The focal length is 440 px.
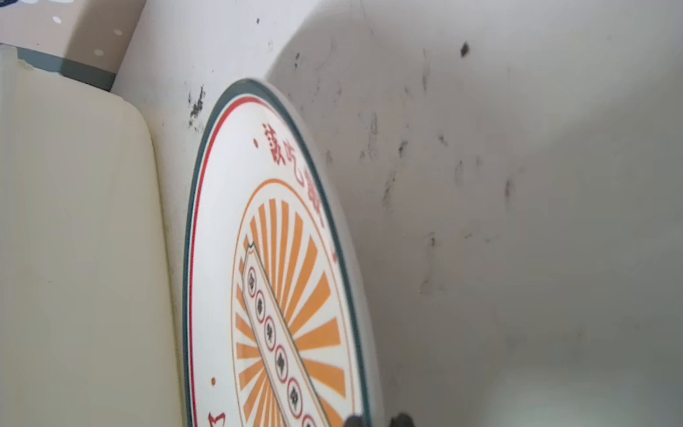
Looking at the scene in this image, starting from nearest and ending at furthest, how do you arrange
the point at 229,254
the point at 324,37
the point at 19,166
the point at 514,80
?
the point at 514,80
the point at 324,37
the point at 229,254
the point at 19,166

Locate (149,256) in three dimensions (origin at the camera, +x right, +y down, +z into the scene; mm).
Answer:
(-120, 24, 294)

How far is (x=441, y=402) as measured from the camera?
0.423 feet

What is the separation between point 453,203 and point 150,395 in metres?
0.22

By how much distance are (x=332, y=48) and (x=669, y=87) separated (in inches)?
4.68

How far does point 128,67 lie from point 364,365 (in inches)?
16.10

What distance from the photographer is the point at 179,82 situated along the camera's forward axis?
0.993ft

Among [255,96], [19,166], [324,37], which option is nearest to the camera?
[255,96]

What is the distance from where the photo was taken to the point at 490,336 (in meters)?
0.12

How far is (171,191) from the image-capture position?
30.9cm

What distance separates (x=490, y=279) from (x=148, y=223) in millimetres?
248

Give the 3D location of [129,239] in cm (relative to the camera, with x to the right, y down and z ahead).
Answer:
(-13.0, 1.4, 28.7)

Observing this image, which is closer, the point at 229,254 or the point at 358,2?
the point at 358,2

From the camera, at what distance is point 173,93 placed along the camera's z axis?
31.4 centimetres

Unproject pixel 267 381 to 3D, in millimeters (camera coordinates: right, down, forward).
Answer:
(-26, 57, 169)

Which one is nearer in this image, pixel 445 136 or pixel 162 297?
pixel 445 136

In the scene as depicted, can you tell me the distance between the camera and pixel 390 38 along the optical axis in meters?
0.14

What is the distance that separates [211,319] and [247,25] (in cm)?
13.8

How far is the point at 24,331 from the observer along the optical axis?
0.757 ft

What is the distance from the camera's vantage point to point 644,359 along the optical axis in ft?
0.28

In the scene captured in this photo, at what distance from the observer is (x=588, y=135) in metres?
0.09

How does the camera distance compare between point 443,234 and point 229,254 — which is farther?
point 229,254

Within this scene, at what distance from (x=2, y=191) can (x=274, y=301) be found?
0.584 feet
